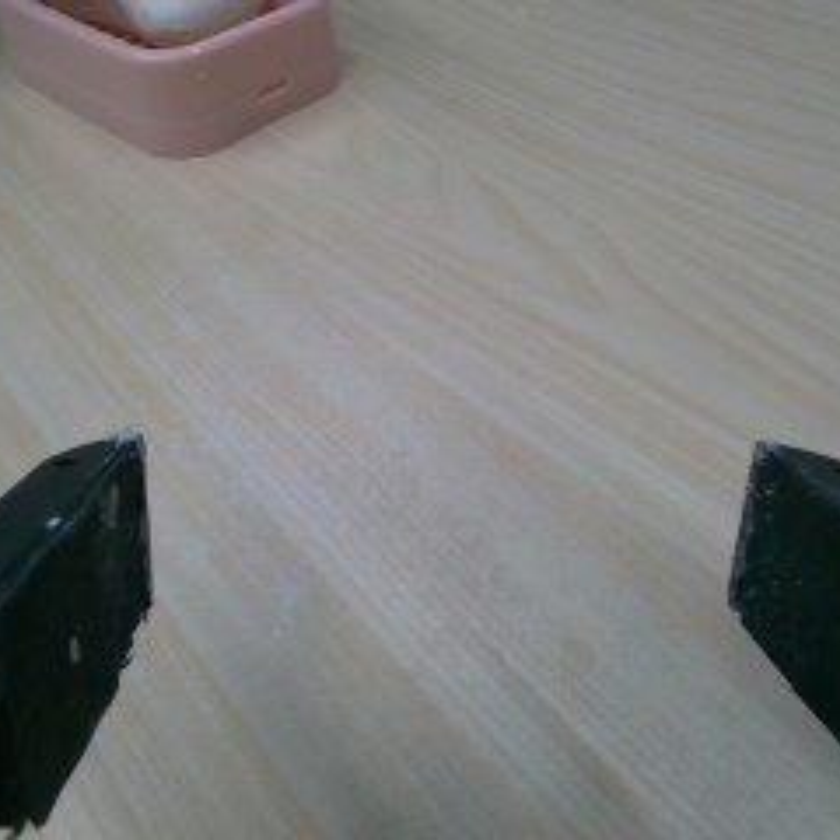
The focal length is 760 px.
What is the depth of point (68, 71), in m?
0.266
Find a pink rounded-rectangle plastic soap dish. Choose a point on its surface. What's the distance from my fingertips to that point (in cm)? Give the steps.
Where the fingertips would meet: at (426, 463), depth ≈ 11.2 cm
Pink rounded-rectangle plastic soap dish: at (180, 99), depth ≈ 24.3 cm
Ahead = object depth - fingertip depth = 24.3 - 11.2 = 13.1 cm
Right of the fingertips ≈ -6.8 cm
Down from the fingertips ≈ -10.9 cm
Distance = √(ahead² + right² + down²) = √(13.1² + (-6.8)² + (-10.9)²) = 18.3 cm
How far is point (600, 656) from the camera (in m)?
0.136
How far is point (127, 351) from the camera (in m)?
0.195
